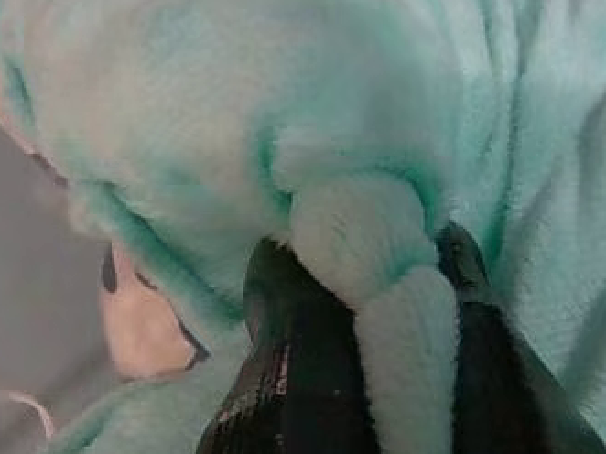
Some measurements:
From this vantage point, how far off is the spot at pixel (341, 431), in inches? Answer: 2.4 in or so.
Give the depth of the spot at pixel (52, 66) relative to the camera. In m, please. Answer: It's about 0.113 m away.
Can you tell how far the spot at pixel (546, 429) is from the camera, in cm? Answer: Depth: 6.2 cm.
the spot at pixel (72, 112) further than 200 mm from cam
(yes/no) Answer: no
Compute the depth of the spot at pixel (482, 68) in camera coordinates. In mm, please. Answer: Maybe 118 mm.
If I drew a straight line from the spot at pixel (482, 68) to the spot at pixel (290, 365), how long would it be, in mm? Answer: About 70 mm apart.
